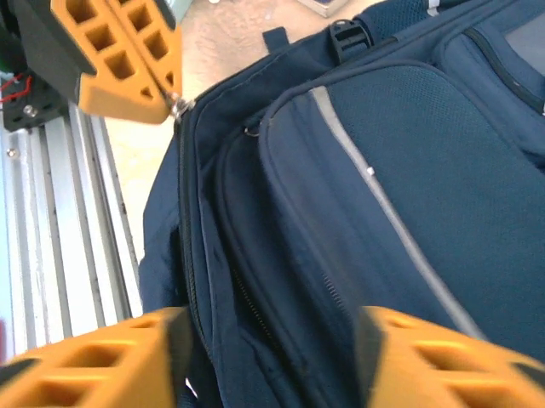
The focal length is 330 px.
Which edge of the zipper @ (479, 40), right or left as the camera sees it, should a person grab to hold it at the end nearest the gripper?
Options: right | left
left
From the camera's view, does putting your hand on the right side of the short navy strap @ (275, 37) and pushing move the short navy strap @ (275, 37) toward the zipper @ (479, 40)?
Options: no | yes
no
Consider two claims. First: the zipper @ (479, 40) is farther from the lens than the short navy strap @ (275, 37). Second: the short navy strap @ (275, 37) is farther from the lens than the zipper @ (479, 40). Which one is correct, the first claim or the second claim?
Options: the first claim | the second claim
the second claim
